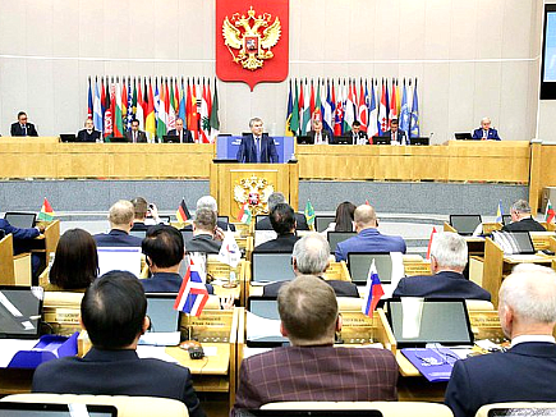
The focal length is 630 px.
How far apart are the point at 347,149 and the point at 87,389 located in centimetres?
990

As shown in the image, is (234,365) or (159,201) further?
(159,201)

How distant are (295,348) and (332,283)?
1.80 meters

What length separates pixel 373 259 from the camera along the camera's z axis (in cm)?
512

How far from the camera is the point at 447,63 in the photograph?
14800 mm

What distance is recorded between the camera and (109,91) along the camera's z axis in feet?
47.3

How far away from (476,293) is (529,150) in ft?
27.2

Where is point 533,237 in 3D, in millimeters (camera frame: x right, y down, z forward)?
(2836, 319, 7072)

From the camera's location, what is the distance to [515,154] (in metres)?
11.4

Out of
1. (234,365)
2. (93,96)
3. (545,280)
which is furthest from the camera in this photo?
(93,96)

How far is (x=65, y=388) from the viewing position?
2.09 m

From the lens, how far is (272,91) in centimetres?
1495

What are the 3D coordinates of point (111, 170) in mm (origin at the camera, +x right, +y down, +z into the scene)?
(-3082, -699, 11577)

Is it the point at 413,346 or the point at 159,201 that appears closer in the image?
the point at 413,346

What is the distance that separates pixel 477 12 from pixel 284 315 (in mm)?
14035

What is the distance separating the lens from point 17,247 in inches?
292

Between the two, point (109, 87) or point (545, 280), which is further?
point (109, 87)

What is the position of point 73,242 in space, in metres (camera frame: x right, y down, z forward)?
(-1.32, 0.22, 4.01)

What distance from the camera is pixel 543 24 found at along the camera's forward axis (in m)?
13.6

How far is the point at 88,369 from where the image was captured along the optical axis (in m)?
2.12

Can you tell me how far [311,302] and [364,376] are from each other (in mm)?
327

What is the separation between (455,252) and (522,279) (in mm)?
1468

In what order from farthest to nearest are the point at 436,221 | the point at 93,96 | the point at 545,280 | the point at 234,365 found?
1. the point at 93,96
2. the point at 436,221
3. the point at 234,365
4. the point at 545,280
